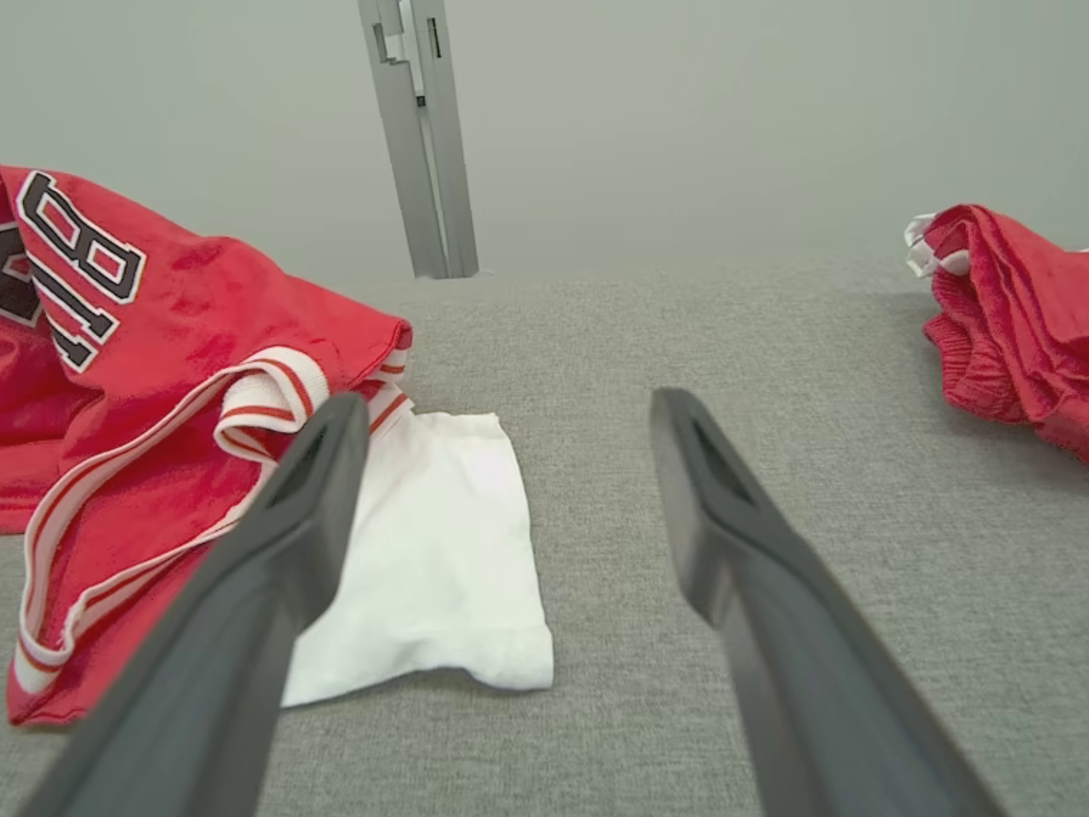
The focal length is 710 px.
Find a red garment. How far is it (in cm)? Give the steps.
Location: (129, 328)
Opposite edges: (14, 722), (207, 237)
Apparent size = √((207 − 14)² + (722 − 237)²) = 522 px
Real size ≈ 20.7 cm
Distance from the camera = focal length × real size ÷ apparent size = 710 × 20.7 ÷ 522 = 28.2 cm
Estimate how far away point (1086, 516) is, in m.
0.234
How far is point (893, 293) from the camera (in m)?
0.381
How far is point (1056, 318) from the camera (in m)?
0.253
